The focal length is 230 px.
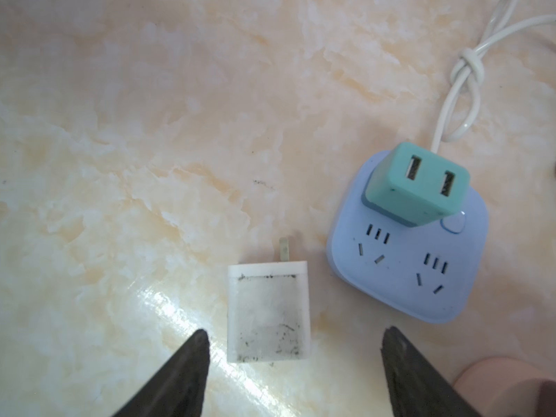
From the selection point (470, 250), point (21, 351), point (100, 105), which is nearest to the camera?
point (470, 250)

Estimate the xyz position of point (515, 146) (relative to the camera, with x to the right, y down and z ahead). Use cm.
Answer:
(21.2, -5.1, 19.4)

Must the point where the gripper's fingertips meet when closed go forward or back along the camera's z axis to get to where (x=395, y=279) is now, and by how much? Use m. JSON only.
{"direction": "forward", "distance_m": 0.056}

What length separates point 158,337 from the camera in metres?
0.178

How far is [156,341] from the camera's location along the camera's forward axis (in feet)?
0.582

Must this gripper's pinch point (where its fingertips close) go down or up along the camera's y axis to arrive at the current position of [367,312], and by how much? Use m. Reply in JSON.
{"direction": "down", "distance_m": 0.023}

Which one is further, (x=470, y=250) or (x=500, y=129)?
(x=500, y=129)

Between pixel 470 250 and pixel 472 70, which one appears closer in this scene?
pixel 470 250

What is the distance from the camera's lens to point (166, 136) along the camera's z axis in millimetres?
206

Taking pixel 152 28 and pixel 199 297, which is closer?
pixel 199 297

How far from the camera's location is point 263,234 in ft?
0.618

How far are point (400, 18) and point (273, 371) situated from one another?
1.030 ft

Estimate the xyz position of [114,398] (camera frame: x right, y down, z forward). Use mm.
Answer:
(-115, 125, 172)

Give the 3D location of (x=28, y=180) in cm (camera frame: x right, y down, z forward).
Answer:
(-20.1, -2.1, 20.3)

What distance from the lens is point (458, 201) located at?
113 millimetres

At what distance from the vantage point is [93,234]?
0.634 feet

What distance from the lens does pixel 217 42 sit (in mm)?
222

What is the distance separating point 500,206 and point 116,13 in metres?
0.381

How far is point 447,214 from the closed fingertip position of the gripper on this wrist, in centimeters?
9.6

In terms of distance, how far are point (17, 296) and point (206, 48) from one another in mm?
239

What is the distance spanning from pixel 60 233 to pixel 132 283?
7.0 cm

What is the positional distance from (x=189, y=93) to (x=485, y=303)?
0.967 ft

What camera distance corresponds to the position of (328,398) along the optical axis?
0.165m

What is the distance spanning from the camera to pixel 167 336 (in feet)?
0.583

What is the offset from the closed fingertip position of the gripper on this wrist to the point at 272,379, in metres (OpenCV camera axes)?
(-0.010, 0.064, 0.075)

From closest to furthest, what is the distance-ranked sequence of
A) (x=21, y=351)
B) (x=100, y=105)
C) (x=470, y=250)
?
(x=470, y=250)
(x=21, y=351)
(x=100, y=105)

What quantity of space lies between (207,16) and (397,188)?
23.2 centimetres
